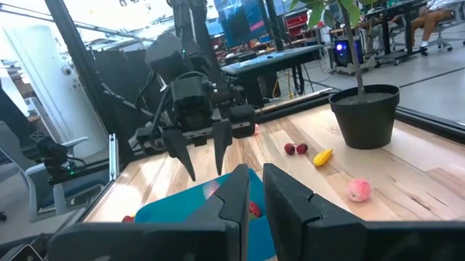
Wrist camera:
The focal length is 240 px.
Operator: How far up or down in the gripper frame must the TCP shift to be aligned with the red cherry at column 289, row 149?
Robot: 16.2 cm down
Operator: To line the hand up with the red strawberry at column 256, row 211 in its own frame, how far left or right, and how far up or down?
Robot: 2.2 cm right; 17.5 cm down
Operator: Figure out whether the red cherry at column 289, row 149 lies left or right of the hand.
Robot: right
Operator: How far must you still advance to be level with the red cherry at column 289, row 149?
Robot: about 37.0 cm
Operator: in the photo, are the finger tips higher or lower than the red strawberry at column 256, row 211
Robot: higher
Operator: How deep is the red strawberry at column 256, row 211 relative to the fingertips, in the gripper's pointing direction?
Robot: about 18.5 cm
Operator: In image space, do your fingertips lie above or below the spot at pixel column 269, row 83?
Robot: below
